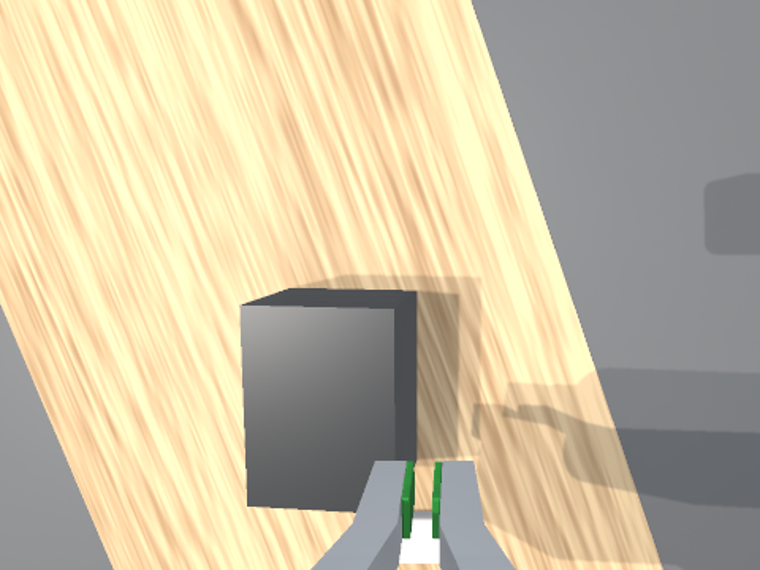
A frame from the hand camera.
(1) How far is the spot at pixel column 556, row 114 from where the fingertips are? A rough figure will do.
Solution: 5 inches.
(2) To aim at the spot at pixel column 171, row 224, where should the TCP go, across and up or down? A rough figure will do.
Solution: Left 4 inches and up 2 inches.
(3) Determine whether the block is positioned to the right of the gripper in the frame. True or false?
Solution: False.
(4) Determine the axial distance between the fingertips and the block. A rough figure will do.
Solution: 1 inch.
